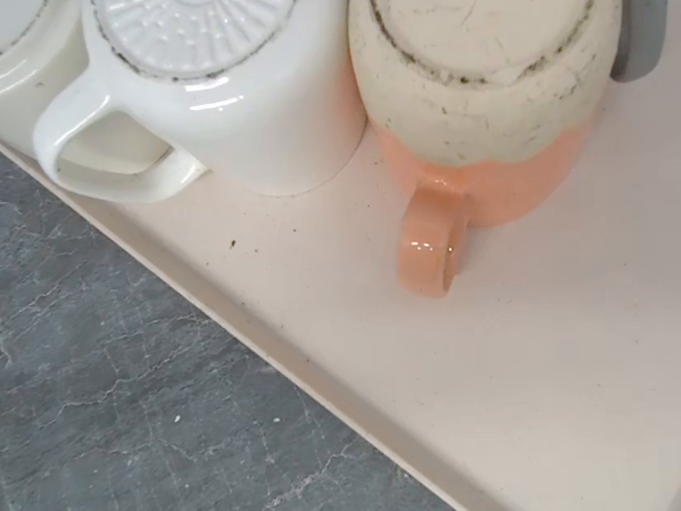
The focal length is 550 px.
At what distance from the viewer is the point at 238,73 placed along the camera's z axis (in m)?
0.18

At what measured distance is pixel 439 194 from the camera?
0.19 metres

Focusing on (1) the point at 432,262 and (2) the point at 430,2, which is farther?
(1) the point at 432,262

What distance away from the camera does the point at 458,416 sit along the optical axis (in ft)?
0.73

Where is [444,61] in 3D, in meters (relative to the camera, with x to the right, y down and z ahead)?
(0.030, -0.051, 0.157)

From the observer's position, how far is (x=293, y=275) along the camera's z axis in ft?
0.83

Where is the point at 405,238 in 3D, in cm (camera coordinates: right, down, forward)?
(2.4, -0.5, 19.2)

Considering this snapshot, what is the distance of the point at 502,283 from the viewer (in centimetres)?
23.0

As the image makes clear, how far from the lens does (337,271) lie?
249 millimetres

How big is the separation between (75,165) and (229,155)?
6.0cm

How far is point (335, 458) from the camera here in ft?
0.77

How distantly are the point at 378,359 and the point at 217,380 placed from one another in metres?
0.07

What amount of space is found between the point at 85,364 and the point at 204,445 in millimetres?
70

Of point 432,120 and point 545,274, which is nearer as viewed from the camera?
point 432,120

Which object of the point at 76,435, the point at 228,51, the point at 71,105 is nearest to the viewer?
the point at 228,51

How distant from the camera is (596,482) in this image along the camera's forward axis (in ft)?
0.67

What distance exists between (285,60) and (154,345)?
0.15 meters

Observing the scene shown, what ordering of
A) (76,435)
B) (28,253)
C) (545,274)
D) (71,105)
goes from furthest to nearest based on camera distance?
(28,253) > (76,435) > (545,274) > (71,105)

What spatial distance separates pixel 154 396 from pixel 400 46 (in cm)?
18.4

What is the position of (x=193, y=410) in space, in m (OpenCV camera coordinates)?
(-0.065, 0.066, 0.254)

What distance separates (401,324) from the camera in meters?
0.24

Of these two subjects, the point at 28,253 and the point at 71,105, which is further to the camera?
the point at 28,253

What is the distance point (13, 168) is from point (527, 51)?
26.7 cm
